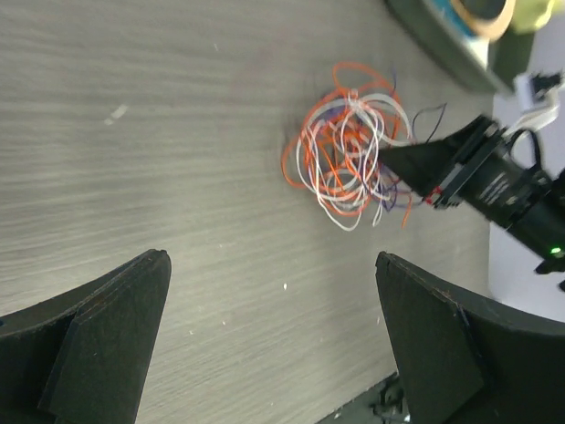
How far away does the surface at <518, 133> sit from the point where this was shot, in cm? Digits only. 33.5
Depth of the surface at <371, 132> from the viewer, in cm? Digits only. 43.8
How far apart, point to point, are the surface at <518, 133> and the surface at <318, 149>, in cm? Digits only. 19.7
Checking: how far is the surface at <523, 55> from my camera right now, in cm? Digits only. 60.9
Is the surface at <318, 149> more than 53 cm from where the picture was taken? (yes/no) No
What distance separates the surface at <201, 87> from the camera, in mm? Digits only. 321
